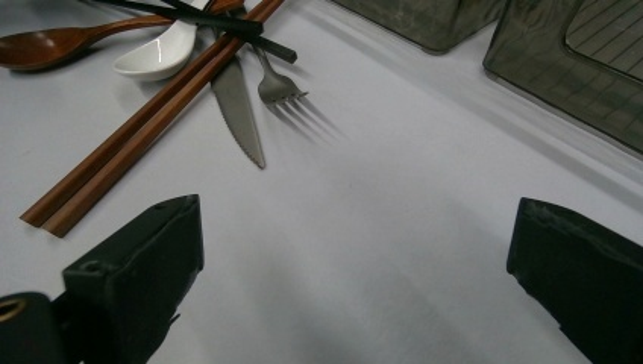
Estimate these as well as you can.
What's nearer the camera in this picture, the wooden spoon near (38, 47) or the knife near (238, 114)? The knife is in front.
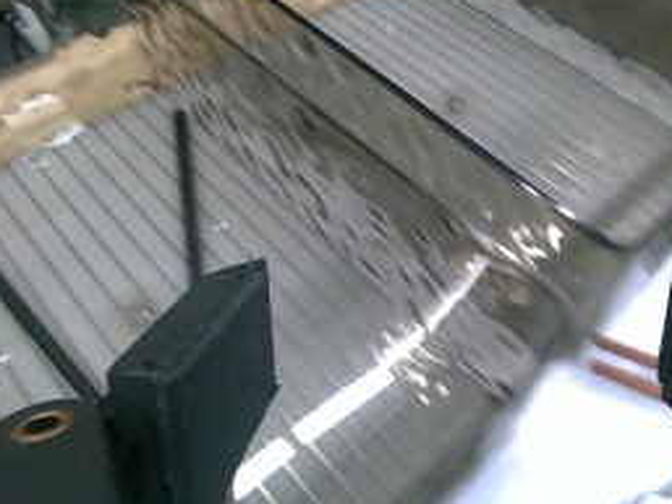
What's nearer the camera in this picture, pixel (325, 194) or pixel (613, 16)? Pixel (325, 194) is in front.
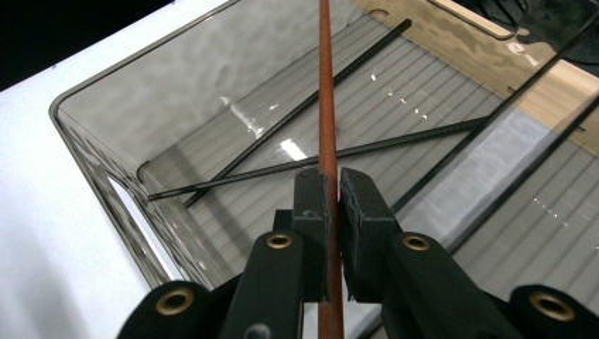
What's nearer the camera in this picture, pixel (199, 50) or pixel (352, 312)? Pixel (352, 312) is in front.
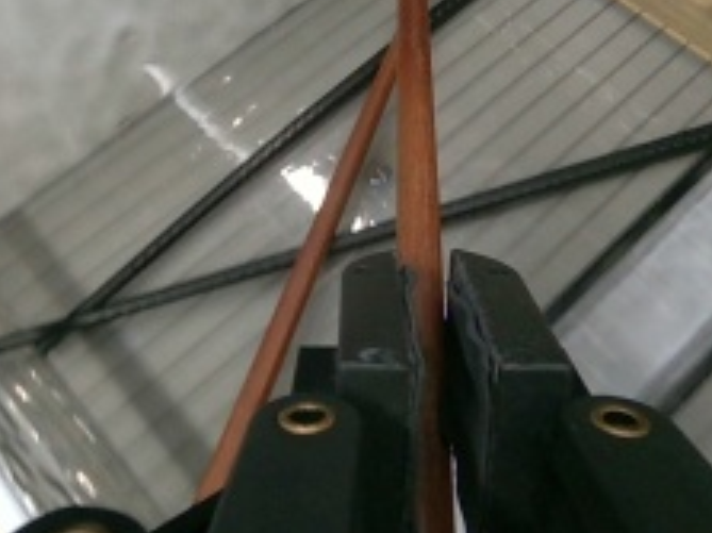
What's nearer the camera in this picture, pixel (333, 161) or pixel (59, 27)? Pixel (59, 27) is in front.
